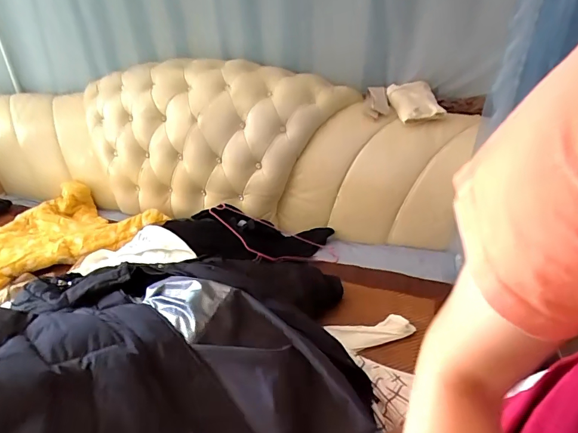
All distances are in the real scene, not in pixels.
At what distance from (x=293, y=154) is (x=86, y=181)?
73.1 cm

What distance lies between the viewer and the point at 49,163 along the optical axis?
1393 mm

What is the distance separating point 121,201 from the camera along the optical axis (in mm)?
1380

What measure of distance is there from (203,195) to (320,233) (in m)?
0.374

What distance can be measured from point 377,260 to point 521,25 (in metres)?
0.641

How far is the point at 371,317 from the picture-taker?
0.982 meters

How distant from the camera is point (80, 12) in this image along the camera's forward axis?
1240 mm

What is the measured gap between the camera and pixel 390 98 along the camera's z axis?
1.208 metres

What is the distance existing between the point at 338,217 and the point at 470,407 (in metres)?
0.894

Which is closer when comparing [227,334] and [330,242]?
[227,334]

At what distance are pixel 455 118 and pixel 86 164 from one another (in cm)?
115.4

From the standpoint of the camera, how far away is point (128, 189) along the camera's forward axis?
1.335m

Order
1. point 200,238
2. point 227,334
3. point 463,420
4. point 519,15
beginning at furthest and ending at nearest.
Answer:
1. point 200,238
2. point 519,15
3. point 227,334
4. point 463,420

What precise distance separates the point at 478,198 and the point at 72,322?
58.6cm

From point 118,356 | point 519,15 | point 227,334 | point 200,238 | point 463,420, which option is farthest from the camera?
point 200,238

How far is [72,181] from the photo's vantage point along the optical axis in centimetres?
141.2

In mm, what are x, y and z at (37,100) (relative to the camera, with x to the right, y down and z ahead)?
(-821, -379, 1340)

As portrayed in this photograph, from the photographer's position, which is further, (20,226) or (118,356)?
(20,226)

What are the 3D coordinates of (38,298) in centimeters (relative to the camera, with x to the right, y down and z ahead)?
(-44.9, 14.7, 73.5)

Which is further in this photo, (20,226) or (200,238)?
(20,226)

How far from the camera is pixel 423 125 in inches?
44.88

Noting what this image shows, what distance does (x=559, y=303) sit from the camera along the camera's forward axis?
8.94 inches

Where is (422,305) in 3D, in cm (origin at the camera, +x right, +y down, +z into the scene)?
(32.8, 22.0, 102.5)
